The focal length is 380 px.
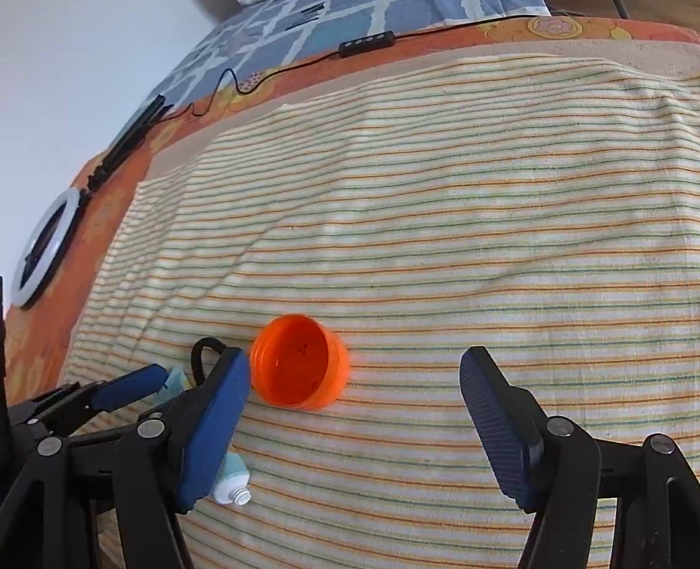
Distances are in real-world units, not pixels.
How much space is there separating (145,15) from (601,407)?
4.249 ft

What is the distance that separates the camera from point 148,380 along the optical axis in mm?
215

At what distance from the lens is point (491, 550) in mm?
117

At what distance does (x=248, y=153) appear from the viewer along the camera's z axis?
0.32m

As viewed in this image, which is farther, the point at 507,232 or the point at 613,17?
the point at 613,17

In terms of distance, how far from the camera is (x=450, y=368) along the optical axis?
0.538 ft

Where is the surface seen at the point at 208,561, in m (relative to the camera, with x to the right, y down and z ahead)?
(-0.078, 0.155, 0.157)

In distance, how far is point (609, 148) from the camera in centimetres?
17.3

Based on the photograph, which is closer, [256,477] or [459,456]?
[459,456]

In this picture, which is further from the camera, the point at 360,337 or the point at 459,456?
the point at 360,337

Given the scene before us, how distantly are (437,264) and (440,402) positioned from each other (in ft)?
0.23

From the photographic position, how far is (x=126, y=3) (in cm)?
71.9

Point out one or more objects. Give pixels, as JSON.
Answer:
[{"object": "ring light", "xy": [42, 255]}]

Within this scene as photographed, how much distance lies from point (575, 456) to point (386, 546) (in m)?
0.11

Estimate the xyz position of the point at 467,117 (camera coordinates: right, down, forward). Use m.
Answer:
(0.080, -0.112, 0.229)

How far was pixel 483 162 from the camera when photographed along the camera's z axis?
20.7 cm

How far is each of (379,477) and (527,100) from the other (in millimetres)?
244

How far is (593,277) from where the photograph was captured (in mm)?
151
